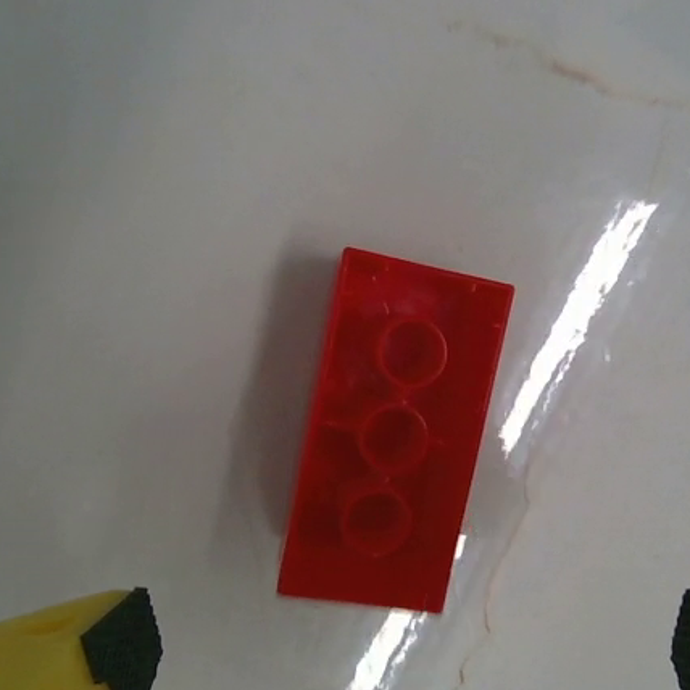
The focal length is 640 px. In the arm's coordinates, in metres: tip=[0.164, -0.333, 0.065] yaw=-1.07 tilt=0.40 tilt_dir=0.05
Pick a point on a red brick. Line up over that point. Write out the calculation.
Red brick: at (395, 429)
Going straight down, the gripper lands at: (387, 560)
Offset right in the image ≈ 0.002 m
Offset up in the image ≈ 0.024 m
Image right, in the arm's axes = (cos(yaw), sin(yaw)) = (cos(-1.07), sin(-1.07)) = (0.480, -0.877)
Image up, in the arm's axes = (-sin(yaw), cos(yaw)) = (0.877, 0.480)
Move = offset right × image right + offset up × image up = 0.002 × (0.480, -0.877) + 0.024 × (0.877, 0.480) = (0.022, 0.010) m
New position = tip + move = (0.164, -0.333) + (0.022, 0.010) = (0.186, -0.323) m
Length of the move = √(0.022² + 0.010²) = 0.024 m
Lined up before moving (within 0.02 m)? 0.024 ≥ 0.02, so no
